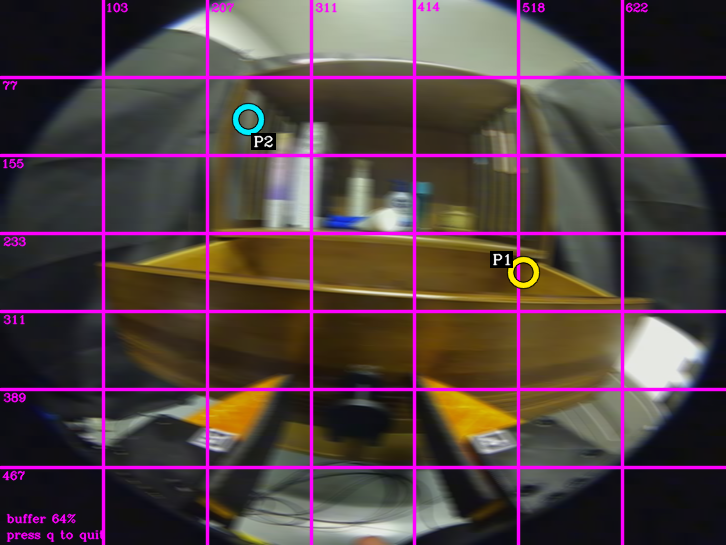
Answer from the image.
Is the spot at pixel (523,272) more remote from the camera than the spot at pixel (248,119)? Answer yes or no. No.
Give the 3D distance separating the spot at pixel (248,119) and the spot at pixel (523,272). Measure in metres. 1.065 m.
